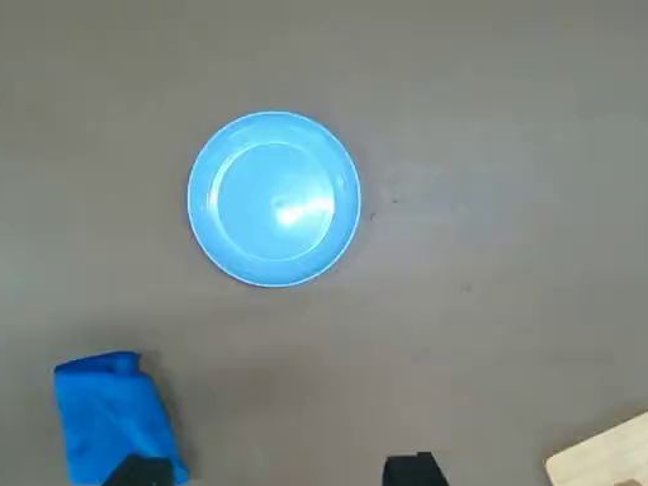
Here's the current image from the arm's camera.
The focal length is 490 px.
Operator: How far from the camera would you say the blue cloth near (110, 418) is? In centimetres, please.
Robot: 57.8 cm
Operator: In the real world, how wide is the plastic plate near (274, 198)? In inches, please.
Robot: 7.8 in
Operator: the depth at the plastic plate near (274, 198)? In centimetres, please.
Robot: 57.7 cm
